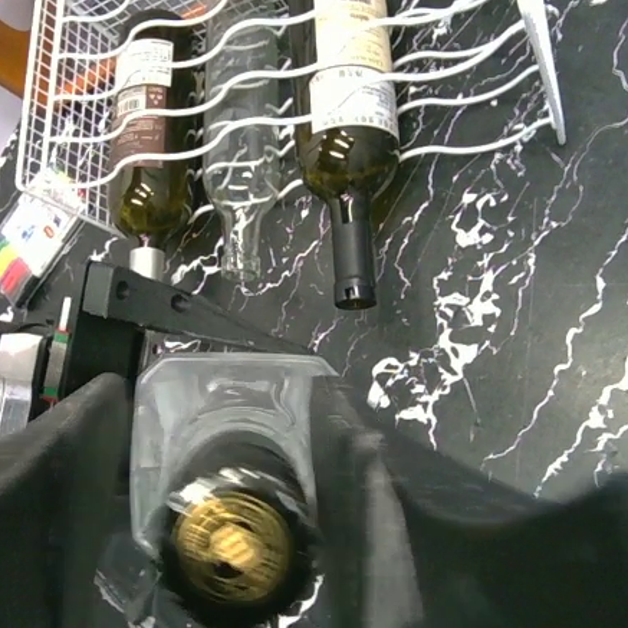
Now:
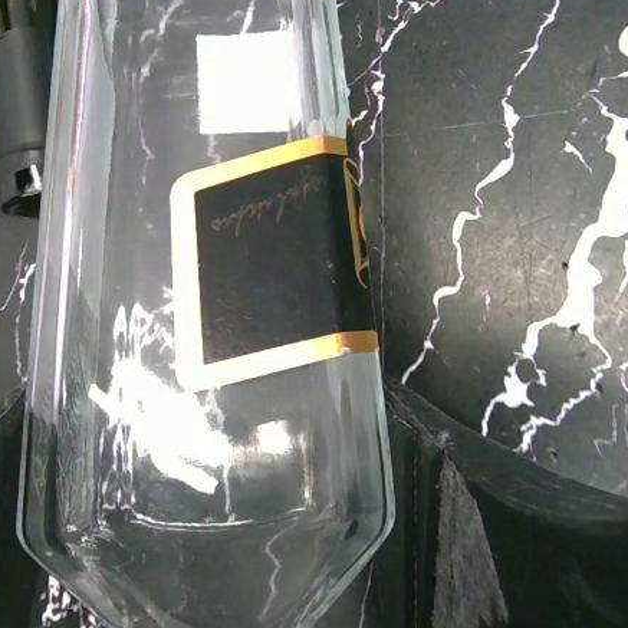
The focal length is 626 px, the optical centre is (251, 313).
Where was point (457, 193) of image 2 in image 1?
[570, 318]
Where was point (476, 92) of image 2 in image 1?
[583, 270]
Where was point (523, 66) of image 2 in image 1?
[608, 260]
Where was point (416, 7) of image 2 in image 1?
[554, 224]
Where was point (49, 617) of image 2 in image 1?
hidden
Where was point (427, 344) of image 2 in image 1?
[550, 392]
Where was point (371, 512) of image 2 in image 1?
moved
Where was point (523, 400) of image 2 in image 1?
[600, 424]
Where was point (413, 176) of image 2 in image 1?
[547, 307]
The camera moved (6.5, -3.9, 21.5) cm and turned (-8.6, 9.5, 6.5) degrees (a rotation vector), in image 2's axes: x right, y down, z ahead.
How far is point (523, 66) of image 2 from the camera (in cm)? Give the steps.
Match in image 1: (608, 260)
Lens distortion: small
Corrected for the turn = (608, 260) rotated by (8.6, -9.5, -6.5) degrees = (476, 138)
Disparity in y = 138 - 66 = 72 px
Pixels from centre = 138 - 313 = -175 px
Depth = (focal length × move down - pixels from centre × move ahead) / disparity = (626 × (-3.9) - (-175) × 21.5) / 72 = (-2441.4 - (-3762.5)) / 72 = 1321.1 / 72 = 18.3 cm
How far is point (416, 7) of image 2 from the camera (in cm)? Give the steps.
Match in image 1: (554, 224)
Lens distortion: small
Corrected for the turn = (554, 224) rotated by (8.6, -9.5, -6.5) degrees = (426, 106)
Disparity in y = 106 - 7 = 99 px
Pixels from centre = 106 - 313 = -207 px
Depth = (focal length × move down - pixels from centre × move ahead) / disparity = (626 × (-3.9) - (-207) × 21.5) / 99 = (-2441.4 - (-4450.5)) / 99 = 2009.1 / 99 = 20.3 cm
